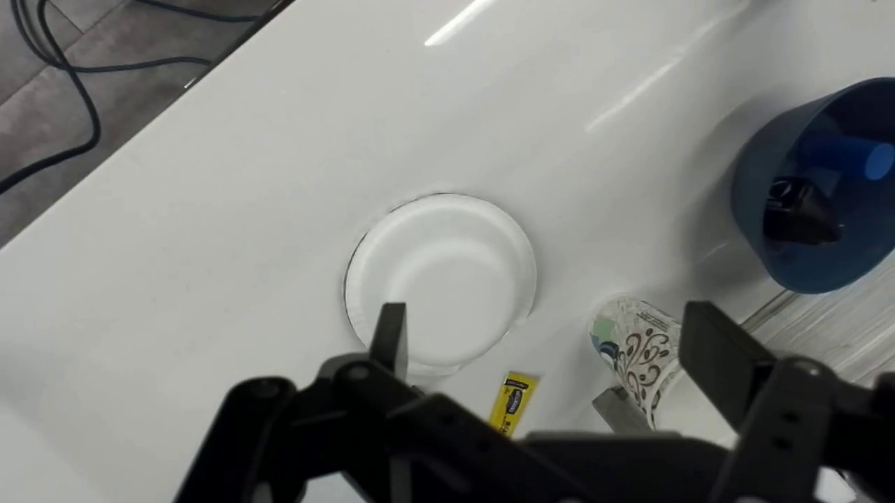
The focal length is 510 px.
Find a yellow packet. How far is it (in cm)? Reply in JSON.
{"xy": [512, 401], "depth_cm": 46.6}
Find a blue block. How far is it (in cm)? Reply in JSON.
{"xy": [850, 158], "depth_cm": 42.0}
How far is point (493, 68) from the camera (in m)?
0.358
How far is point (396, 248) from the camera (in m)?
0.363
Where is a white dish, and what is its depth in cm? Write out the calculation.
Position in the image: (454, 279)
Edge pixels: (381, 219), (496, 343)
Size in pixels = sqrt((496 - 381)**2 + (343 - 219)**2) = 169 px
Actual size ~ 12.6 cm
Depth = focal length * actual size / size in pixels = 510 * 12.6 / 169 = 38.0 cm
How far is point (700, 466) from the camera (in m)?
0.088
